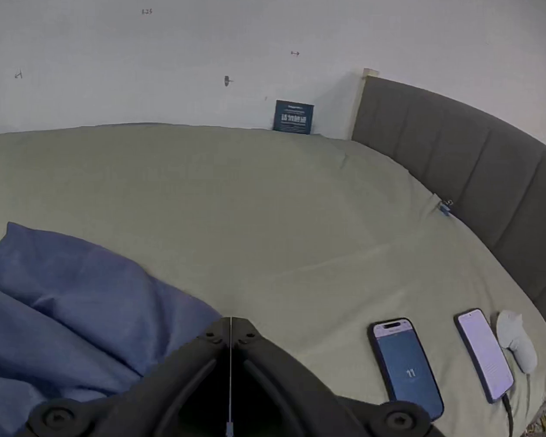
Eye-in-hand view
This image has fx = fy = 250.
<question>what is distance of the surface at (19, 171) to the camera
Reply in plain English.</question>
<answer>It's roughly 39.2 cm from the lens.</answer>
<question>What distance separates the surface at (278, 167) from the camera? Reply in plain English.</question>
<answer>62.9 cm from the camera.</answer>
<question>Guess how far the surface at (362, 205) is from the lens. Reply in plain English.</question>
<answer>I'd say 52.4 cm.</answer>
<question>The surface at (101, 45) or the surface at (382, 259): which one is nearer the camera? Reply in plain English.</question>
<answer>Closer: the surface at (382, 259)</answer>
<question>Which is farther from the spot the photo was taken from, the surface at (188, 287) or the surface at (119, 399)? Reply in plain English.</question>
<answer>The more distant is the surface at (188, 287).</answer>
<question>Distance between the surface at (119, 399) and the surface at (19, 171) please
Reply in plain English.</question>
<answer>Looks like 72.0 cm.</answer>
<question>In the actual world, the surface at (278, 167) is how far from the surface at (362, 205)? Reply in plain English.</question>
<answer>Estimated: 23.4 cm.</answer>
